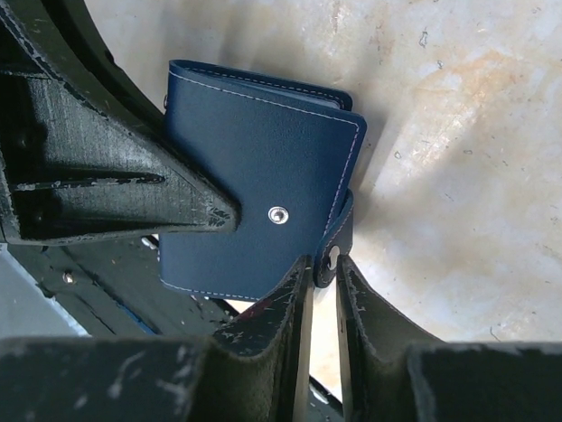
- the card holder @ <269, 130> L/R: left
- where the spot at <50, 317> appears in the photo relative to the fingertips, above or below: below
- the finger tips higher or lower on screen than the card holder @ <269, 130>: lower
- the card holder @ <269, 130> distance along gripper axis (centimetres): 4.0
